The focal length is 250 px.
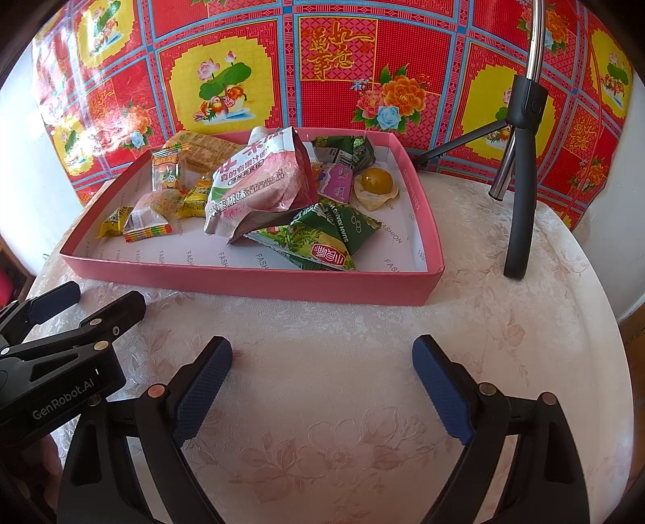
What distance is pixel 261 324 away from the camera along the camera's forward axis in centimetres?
12.7

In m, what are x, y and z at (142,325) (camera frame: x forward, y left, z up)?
(0.122, 0.113, -0.035)

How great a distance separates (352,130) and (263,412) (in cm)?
23.6

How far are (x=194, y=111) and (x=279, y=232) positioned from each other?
202mm

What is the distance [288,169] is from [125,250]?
0.516 feet

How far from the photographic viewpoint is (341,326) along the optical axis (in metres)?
0.127

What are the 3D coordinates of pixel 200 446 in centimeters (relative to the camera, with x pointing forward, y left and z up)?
(8.7, 5.9, -8.5)

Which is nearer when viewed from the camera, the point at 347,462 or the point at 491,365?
the point at 347,462

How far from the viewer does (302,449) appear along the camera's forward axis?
0.090 metres

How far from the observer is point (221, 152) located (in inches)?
8.15

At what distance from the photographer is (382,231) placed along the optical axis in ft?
0.553

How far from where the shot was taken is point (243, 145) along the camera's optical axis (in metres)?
0.226

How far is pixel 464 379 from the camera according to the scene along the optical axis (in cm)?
7.3

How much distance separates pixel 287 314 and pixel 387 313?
5.4 centimetres

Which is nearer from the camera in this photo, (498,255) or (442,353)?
(442,353)

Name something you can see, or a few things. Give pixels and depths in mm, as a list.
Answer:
- shallow pink box [258,282]: 120 mm
- black tripod [520,210]: 134 mm

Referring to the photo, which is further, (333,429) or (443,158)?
(443,158)

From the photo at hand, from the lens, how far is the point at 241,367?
113 millimetres
